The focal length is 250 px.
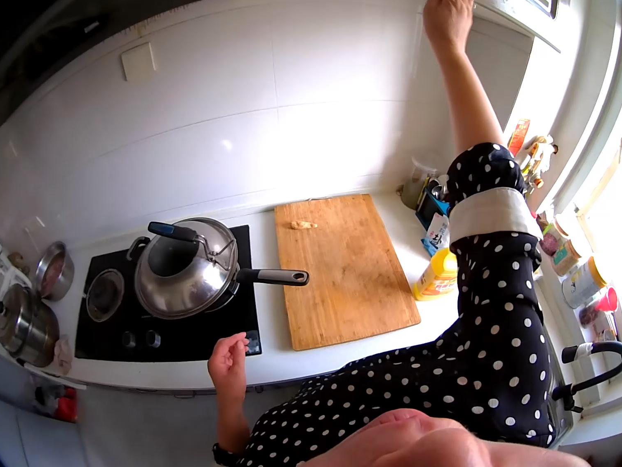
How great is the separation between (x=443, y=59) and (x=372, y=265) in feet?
1.927

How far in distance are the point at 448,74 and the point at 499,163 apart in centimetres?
12.6

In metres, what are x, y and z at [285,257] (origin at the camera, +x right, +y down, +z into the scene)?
(-0.075, 0.071, 0.740)

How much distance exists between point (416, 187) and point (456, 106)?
0.687 metres

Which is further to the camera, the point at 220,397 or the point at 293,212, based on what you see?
the point at 293,212

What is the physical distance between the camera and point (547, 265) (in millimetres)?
628

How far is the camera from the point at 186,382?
0.555 metres

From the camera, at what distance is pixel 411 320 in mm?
616

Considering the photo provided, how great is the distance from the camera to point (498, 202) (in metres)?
0.205

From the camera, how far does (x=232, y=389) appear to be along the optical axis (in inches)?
12.23

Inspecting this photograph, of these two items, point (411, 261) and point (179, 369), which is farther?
point (411, 261)

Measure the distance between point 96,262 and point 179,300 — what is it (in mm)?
594

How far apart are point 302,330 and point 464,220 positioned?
0.483 metres

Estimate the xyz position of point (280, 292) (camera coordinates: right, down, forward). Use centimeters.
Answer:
(-8.8, 16.7, 69.9)

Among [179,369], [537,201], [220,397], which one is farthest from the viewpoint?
[537,201]

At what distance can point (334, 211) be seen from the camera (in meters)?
0.850

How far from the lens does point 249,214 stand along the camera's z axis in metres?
0.887

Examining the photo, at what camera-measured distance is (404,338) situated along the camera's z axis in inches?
23.43

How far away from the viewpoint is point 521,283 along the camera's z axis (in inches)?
6.53

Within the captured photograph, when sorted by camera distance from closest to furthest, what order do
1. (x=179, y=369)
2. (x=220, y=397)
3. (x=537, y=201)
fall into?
(x=220, y=397)
(x=179, y=369)
(x=537, y=201)

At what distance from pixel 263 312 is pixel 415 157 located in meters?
0.696

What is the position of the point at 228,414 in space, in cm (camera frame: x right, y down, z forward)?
(-13.0, 27.8, 30.1)

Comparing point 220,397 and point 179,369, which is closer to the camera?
point 220,397
